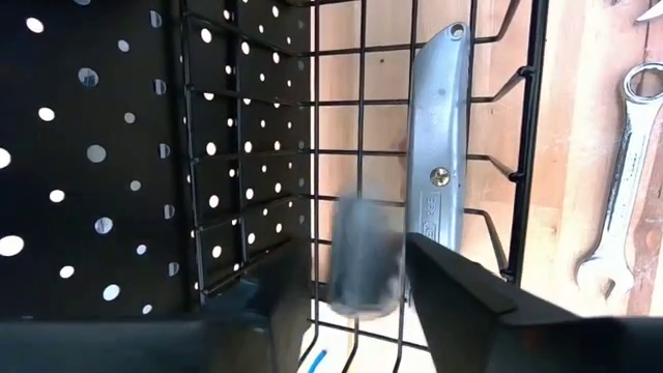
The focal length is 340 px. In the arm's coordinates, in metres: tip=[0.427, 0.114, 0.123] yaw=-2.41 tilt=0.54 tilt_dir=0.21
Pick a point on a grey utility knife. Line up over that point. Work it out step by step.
Grey utility knife: pixel (435, 155)
Going straight down, the gripper lands at: (419, 214)
Gap right in the image ≈ 0.008 m
Gap up in the image ≈ 0.030 m
Image right, in the arm's axes = (cos(yaw), sin(yaw)) = (cos(-2.41), sin(-2.41)) = (-0.744, -0.668)
Image up, in the arm's axes = (-sin(yaw), cos(yaw)) = (0.668, -0.744)
Move = gap right · image right + gap up · image up = 0.008 · (-0.744, -0.668) + 0.030 · (0.668, -0.744) = (0.014, -0.028) m
Goal = tip + move = (0.427, 0.114) + (0.014, -0.028) = (0.441, 0.086) m
Distance to move = √(0.014² + (-0.028)²) = 0.031 m
Lined up before the move (within 0.02 m)? 0.031 ≥ 0.02, so no
